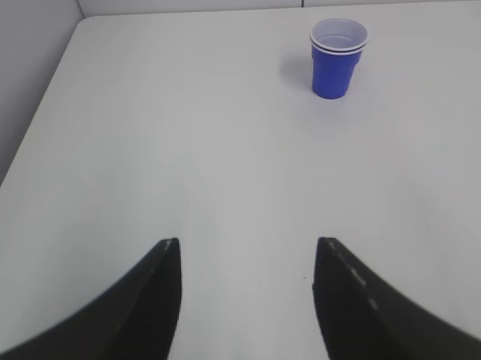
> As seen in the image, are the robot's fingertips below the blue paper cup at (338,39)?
Yes.
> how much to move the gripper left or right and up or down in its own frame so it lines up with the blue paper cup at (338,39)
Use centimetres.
You'd move 12.6 cm to the right and 5.5 cm up.
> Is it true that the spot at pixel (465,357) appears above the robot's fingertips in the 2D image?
No.
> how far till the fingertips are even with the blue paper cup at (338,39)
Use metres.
Roughly 0.427 m.
